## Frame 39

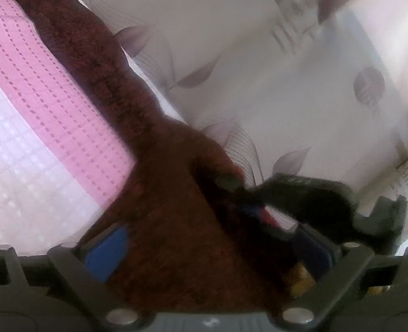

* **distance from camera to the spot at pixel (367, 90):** 52.2 centimeters
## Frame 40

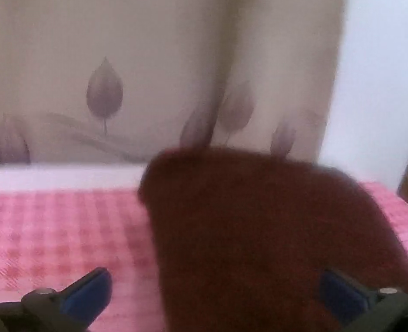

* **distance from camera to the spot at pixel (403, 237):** 41.6 centimeters
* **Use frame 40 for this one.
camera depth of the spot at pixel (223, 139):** 50.7 centimeters
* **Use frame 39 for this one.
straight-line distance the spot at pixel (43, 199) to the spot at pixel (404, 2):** 65.5 centimeters
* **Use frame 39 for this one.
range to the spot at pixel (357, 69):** 50.6 centimeters
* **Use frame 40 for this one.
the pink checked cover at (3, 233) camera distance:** 30.7 centimeters
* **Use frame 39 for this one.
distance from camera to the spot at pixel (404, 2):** 43.8 centimeters
